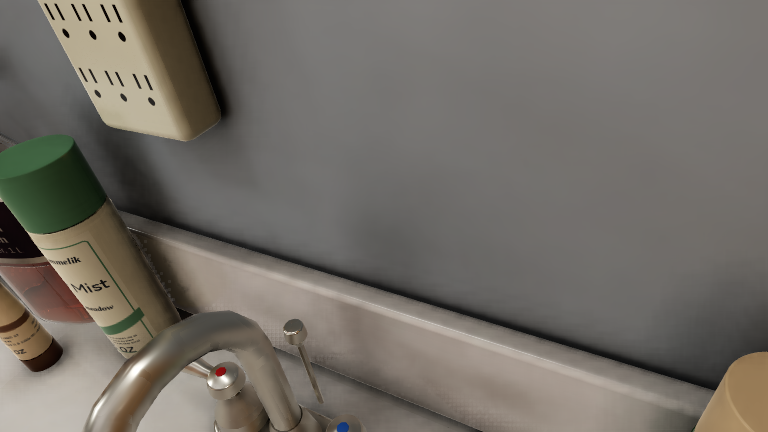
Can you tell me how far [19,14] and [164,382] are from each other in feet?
1.021

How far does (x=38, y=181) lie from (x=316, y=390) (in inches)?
9.85

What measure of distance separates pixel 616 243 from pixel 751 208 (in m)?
0.056

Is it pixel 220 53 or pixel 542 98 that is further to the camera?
pixel 220 53

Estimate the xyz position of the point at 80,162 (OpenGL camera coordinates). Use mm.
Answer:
(-230, 41, -359)

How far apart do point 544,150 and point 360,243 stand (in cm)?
14.9

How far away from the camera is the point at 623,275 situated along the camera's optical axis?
9.52 inches

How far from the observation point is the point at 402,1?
8.19 inches

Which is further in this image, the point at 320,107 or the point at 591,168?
the point at 320,107

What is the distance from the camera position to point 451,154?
24.6 centimetres

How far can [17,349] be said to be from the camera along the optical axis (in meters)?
0.442

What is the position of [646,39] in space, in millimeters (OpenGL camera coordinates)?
(96, 65, -174)

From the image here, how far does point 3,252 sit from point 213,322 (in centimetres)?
33.3

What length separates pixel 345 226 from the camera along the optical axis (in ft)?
1.060

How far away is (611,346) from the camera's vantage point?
0.906 ft

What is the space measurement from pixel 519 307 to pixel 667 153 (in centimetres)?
13.1

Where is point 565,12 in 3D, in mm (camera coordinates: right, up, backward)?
(69, 78, -181)

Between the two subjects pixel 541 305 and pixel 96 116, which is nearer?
pixel 541 305

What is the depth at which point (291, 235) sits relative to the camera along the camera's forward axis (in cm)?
36.0

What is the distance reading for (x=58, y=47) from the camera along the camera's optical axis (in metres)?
0.352

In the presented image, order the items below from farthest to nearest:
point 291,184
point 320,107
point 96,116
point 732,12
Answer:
point 96,116 → point 291,184 → point 320,107 → point 732,12

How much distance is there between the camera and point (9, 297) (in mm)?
419

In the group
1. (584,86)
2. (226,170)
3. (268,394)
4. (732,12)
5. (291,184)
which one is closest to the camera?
(732,12)
